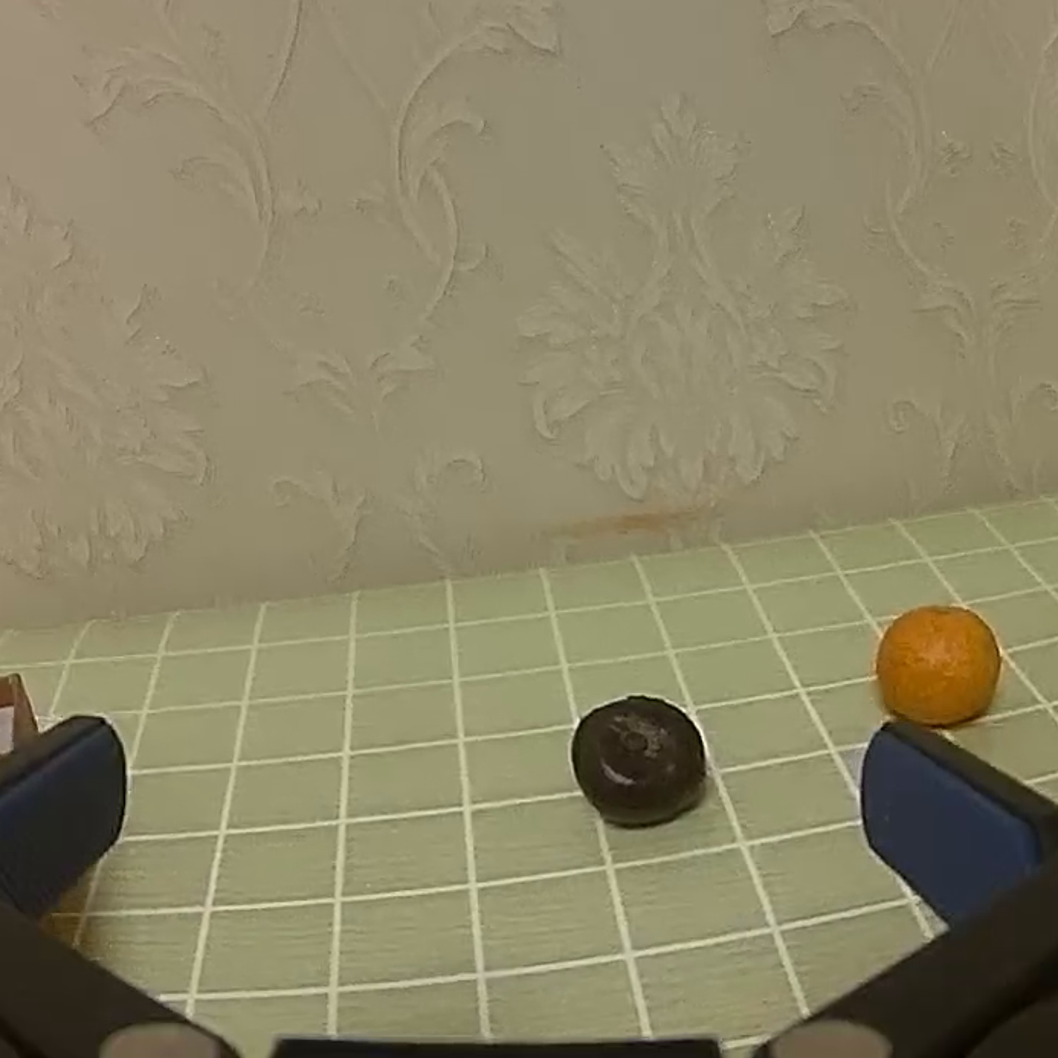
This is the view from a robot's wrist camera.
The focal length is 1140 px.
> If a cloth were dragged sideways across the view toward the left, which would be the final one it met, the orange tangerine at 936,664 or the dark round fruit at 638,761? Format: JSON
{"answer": "the dark round fruit"}
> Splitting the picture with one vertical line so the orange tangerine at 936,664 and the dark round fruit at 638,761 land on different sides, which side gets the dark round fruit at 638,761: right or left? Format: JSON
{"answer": "left"}
